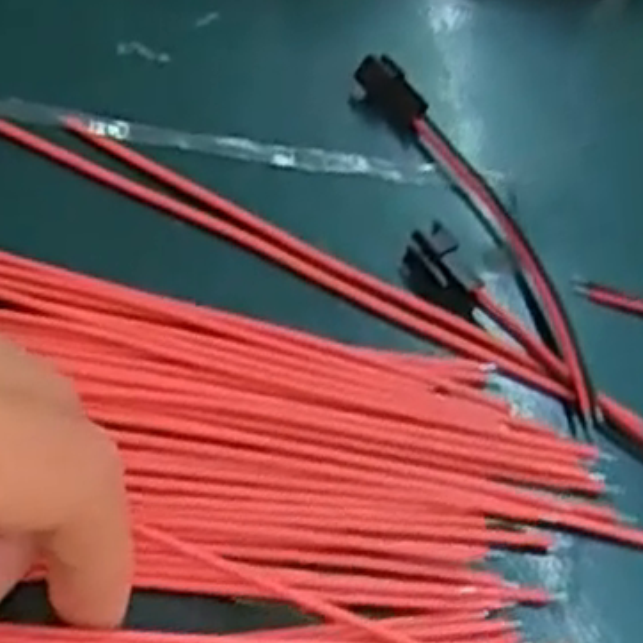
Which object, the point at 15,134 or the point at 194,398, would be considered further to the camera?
the point at 15,134

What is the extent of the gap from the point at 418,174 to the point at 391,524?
0.09 m

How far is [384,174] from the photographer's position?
0.30 meters

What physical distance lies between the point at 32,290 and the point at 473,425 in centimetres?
9.4

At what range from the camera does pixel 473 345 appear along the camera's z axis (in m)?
0.27

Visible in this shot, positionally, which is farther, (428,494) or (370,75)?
(370,75)

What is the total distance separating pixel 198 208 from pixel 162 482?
0.07 meters

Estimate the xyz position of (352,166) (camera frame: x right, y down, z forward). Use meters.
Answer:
(0.007, -0.036, 0.298)

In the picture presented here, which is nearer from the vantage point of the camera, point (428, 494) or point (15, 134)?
point (428, 494)

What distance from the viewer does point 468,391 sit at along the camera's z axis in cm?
26.7

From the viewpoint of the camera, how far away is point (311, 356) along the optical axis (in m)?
0.27

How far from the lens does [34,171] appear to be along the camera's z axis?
0.958ft

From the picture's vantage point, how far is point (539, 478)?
26.1 centimetres

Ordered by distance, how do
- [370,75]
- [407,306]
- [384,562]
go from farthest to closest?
[370,75], [407,306], [384,562]

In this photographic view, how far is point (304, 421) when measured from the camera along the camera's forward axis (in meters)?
0.26

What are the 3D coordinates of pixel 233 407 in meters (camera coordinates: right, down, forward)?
(-0.017, 0.017, 0.258)

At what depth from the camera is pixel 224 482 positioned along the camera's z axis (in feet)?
0.82

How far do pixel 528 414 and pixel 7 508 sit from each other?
12.0 centimetres

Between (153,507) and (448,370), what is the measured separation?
67 millimetres

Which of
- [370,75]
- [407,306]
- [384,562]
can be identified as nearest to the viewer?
[384,562]

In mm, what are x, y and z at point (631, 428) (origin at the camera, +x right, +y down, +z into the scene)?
(62, 21, 268)

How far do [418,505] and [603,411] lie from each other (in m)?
0.04

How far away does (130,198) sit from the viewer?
29.0 cm
